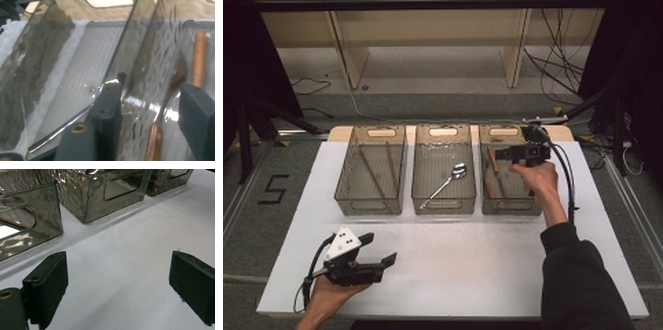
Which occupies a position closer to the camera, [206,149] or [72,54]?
[206,149]

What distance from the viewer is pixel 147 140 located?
201mm

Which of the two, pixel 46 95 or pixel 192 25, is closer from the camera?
pixel 192 25

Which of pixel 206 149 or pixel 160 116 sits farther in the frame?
pixel 160 116

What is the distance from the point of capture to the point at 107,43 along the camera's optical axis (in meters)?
0.306

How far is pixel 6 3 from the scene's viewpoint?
16.48 inches

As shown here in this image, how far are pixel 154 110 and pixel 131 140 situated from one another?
4.9 cm

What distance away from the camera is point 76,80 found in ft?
1.007

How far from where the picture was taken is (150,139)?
0.194 metres

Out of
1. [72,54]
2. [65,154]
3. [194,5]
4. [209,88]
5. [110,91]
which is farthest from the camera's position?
[72,54]

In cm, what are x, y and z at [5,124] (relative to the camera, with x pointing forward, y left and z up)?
(26.3, 13.2, -5.9)

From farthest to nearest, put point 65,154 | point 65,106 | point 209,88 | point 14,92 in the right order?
point 65,106 → point 14,92 → point 209,88 → point 65,154

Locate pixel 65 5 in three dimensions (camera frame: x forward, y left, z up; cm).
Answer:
(31.3, 6.6, 12.1)

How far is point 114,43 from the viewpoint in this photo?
298mm

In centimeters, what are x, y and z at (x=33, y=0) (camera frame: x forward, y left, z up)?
(37.0, 13.5, 14.9)

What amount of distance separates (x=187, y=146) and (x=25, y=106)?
8.80 inches

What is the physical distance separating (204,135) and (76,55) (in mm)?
286

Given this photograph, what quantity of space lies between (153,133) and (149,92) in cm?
4.5

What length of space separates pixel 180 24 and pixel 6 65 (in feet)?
0.821

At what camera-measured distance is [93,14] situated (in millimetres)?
333

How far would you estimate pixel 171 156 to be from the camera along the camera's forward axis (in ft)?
0.601

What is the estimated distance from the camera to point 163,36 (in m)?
0.201

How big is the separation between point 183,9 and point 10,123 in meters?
0.274
